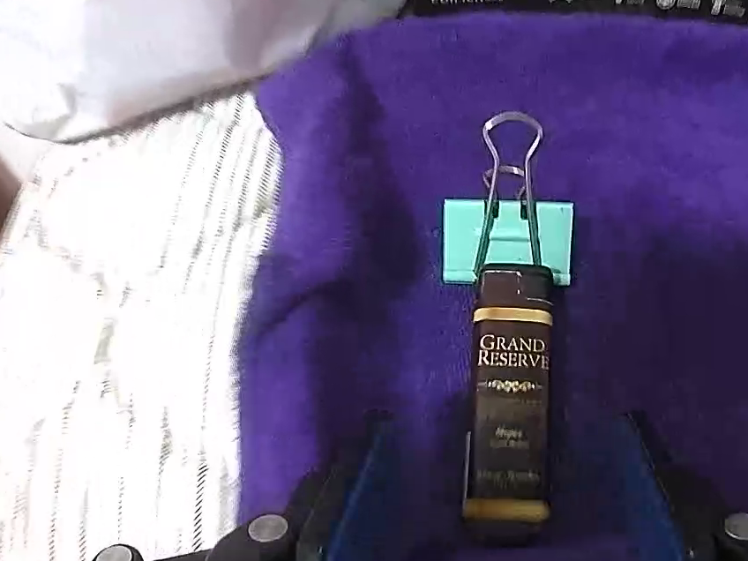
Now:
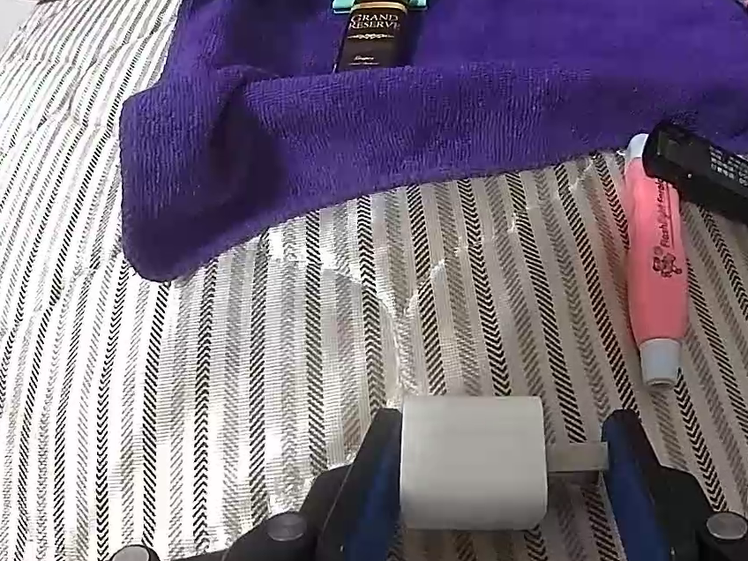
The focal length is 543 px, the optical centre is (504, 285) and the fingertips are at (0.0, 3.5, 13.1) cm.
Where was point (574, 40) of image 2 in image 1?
[738, 318]
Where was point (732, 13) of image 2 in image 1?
out of view
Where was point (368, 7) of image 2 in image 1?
[502, 319]
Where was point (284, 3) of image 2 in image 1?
[373, 264]
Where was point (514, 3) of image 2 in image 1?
[664, 241]
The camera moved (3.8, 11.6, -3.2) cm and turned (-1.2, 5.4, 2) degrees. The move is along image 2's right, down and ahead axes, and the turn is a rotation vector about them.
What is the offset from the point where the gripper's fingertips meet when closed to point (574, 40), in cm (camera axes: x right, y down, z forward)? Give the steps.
Same point in image 1: (738, 318)
Lens distortion: too large to triangulate
Estimated depth ~ 21.1 cm
Right of the camera ~ 2.9 cm
Down from the camera ~ -10.3 cm
From the fingertips = (right, down, depth) - fingertips = (2.9, -10.3, 21.1) - (0.0, 3.5, 13.1) = (2.9, -13.8, 8.0) cm
Is that point where the fingertips would close? no
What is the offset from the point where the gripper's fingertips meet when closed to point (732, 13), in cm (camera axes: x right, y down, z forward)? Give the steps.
Same point in image 1: out of view, so can't triangulate
Estimated depth ~ 25.0 cm
Right of the camera ~ 12.4 cm
Down from the camera ~ -14.8 cm
From the fingertips = (right, down, depth) - fingertips = (12.4, -14.8, 25.0) - (0.0, 3.5, 13.1) = (12.4, -18.3, 11.9) cm
Is that point where the fingertips would close? no
